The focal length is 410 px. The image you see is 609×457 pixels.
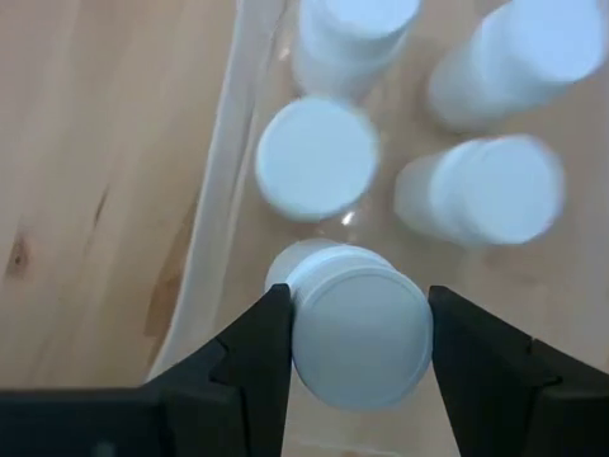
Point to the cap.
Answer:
[360,333]

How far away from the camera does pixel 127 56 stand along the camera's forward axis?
0.639 ft

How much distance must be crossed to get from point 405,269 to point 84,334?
0.523 ft

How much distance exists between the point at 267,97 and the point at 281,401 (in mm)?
152

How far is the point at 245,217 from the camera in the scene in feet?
0.663

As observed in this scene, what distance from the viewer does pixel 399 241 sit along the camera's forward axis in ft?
0.686

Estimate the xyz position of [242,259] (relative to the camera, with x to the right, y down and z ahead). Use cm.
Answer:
(-3.0, 1.5, 20.3)

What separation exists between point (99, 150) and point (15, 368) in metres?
0.109

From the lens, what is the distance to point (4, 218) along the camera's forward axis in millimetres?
193

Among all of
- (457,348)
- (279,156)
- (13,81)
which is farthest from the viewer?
(13,81)

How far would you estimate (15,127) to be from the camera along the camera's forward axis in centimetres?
19.2

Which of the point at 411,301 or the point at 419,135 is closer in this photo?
the point at 411,301

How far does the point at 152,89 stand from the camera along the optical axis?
0.644 feet

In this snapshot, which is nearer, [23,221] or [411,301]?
[411,301]

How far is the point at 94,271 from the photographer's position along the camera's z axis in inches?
7.76

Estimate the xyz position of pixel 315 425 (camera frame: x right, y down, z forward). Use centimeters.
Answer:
(0.6, 10.1, 20.9)

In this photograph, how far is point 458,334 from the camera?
3.22 inches

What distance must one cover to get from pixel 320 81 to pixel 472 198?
7.8 centimetres
